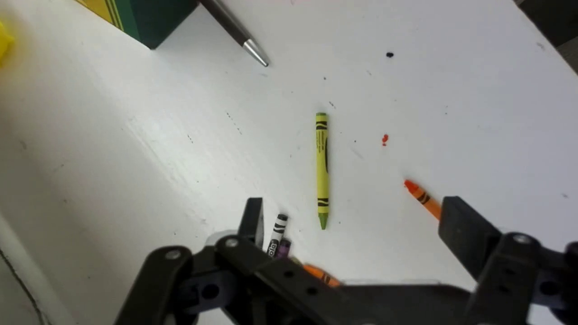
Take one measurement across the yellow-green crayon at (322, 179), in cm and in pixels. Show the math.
Physical size ~ 9.0 cm
Edges: (321, 113), (323, 229)
Size in the image = sqrt((323 - 321)**2 + (229 - 113)**2) = 116 px
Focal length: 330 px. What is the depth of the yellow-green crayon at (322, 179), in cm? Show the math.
Distance = focal length * physical size / size in the image = 330 * 9.0 / 116 = 25.6 cm
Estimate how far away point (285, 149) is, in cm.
26.6
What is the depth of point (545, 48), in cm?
24.4
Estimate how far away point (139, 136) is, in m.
0.281
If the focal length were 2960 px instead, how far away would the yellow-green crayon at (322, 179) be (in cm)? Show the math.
Distance = focal length * physical size / size in the image = 2960 * 9.0 / 116 = 229.7 cm
